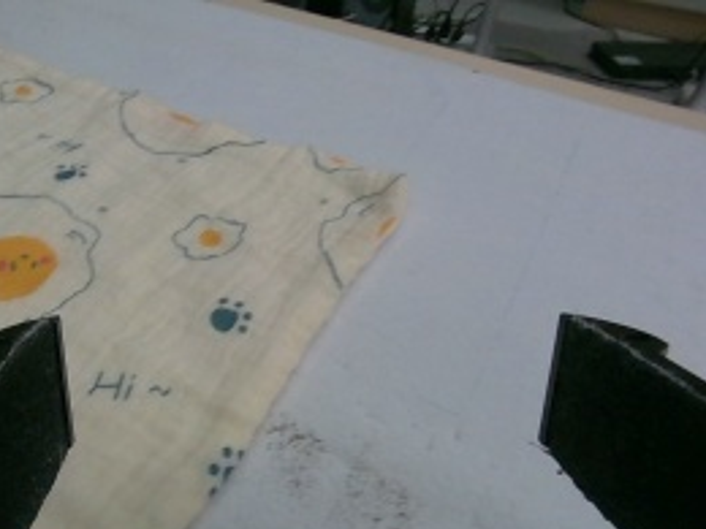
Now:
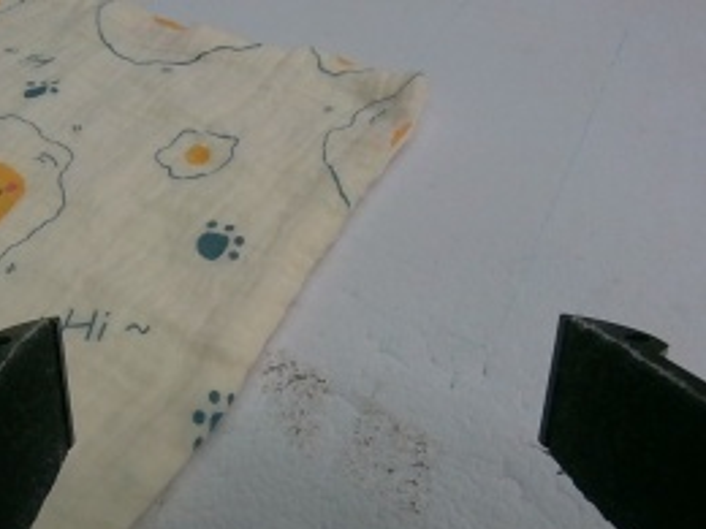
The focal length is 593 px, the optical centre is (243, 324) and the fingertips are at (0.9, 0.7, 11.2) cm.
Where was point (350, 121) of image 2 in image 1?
[342, 213]
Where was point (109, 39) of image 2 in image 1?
[132, 130]
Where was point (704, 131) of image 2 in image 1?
[643, 232]
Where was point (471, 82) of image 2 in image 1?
[446, 183]
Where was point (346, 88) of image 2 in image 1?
[339, 183]
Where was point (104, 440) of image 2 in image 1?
[132, 487]
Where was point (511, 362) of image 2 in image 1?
[480, 428]
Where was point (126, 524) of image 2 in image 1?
out of view
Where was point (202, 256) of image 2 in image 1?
[215, 328]
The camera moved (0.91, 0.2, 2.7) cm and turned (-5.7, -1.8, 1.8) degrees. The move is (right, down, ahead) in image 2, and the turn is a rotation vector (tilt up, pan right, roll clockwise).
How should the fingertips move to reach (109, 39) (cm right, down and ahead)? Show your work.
Match in image 1: (132, 130)
Lens distortion: small
With the camera's turn undone = (132, 130) rotated by (5.7, 1.8, -1.8) degrees = (140, 67)
Shift in x = 140 − 109 = 31 px
Pixels from centre = 140 − 243 = -103 px
Depth = (focal length × move right − pixels from centre × move ahead) ÷ shift = (593 × 0.91 − (-103) × 2.7) ÷ 31 = (539.63 − (-278.1)) ÷ 31 = 817.73 ÷ 31 = 26.4 cm
Right of the camera = (x − centre x) × depth ÷ focal length = (109 − 243) × 26.4 ÷ 593 = -6.0 cm
Down from the camera = (y − centre y) × depth ÷ focal length = (39 − 324) × 26.4 ÷ 593 = -12.7 cm
From the fingertips = (right, down, depth) − fingertips = (-6.0, -12.7, 26.4) − (0.9, 0.7, 11.2) = (-6.9, -13.4, 15.2) cm
If I closed now, would that point be between the fingertips? no
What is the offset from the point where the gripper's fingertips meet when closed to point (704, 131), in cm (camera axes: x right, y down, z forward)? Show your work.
Match in image 1: (643, 232)
Lens distortion: small
With the camera's turn undone = (643, 232) rotated by (5.7, 1.8, -1.8) degrees = (676, 154)
Shift in x = 676 − 704 = -28 px
Pixels from centre = 676 − 243 = 433 px
Depth = (focal length × move right − pixels from centre × move ahead) ÷ shift = (593 × 0.91 − 433 × 2.7) ÷ (-28) = (539.63 − 1169.1) ÷ (-28) = -629.47 ÷ (-28) = 22.5 cm
Right of the camera ≈ 17.7 cm
Down from the camera ≈ -7.4 cm
From the fingertips = (right, down, depth) − fingertips = (17.7, -7.4, 22.5) − (0.9, 0.7, 11.2) = (16.8, -8.1, 11.3) cm
If I closed now, would that point be between the fingertips? no
